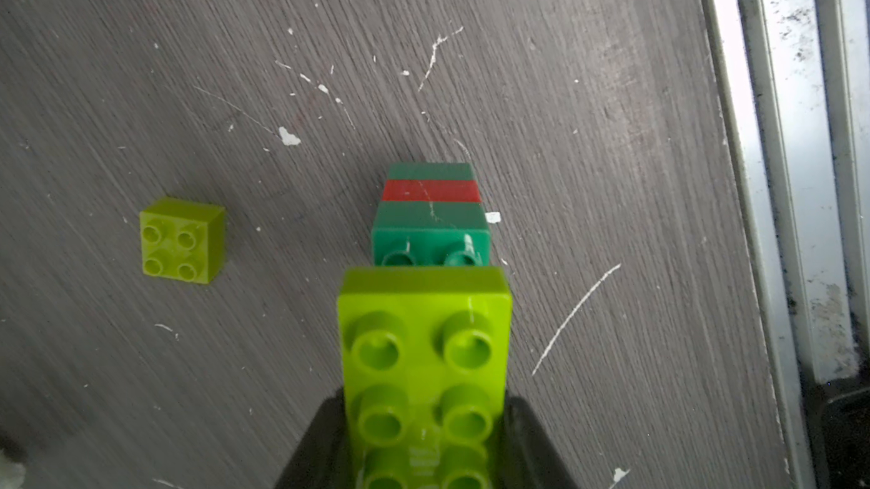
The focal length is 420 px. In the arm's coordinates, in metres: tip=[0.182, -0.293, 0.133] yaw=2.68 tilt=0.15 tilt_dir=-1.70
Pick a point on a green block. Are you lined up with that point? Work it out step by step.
Green block: pixel (182, 228)
Where the gripper would land: (416, 424)
Offset right in the image ≈ -0.115 m
Offset up in the image ≈ 0.000 m
Image right, in the arm's axes = (cos(yaw), sin(yaw)) = (cos(2.68), sin(2.68)) = (-0.895, 0.445)
Image up, in the arm's axes = (-sin(yaw), cos(yaw)) = (-0.445, -0.895)
Move = offset right × image right + offset up × image up = -0.115 × (-0.895, 0.445) + 0.000 × (-0.445, -0.895) = (0.103, -0.051) m
Goal = tip + move = (0.182, -0.293) + (0.103, -0.051) = (0.285, -0.344) m
Distance to move = √(0.103² + (-0.051)²) = 0.115 m
Lined up (within 0.02 m)? 0.115 ≥ 0.02, so no
